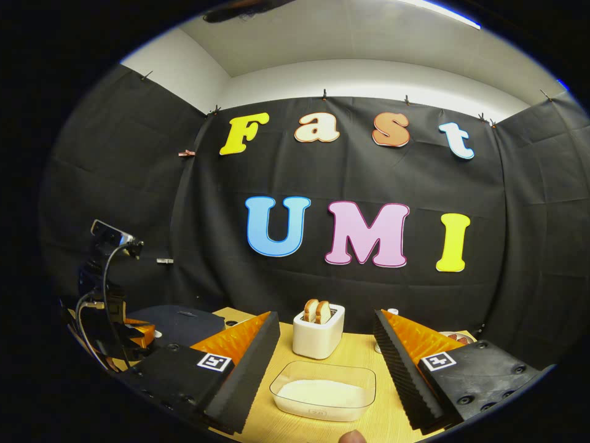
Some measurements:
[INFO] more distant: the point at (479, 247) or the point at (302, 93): The point at (302, 93)
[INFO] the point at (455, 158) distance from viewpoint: 73 centimetres
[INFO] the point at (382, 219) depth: 78 centimetres
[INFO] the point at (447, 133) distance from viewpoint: 76 centimetres
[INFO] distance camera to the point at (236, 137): 102 centimetres
